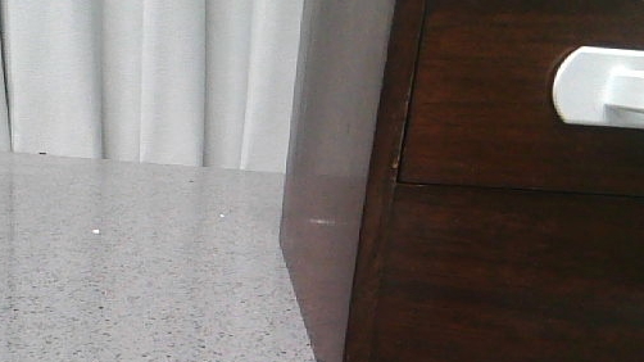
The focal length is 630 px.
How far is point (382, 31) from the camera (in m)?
0.26
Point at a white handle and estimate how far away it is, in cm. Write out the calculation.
Position in the image: (616, 86)
Edges: (607, 126), (612, 48)
Apparent size = √((612 - 607)² + (126 - 48)²) = 78 px
Real size ≈ 3.1 cm
Distance from the camera = focal length × real size / apparent size = 630 × 3.1 / 78 = 25.0 cm
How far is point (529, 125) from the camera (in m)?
0.26
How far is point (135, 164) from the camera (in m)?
0.76
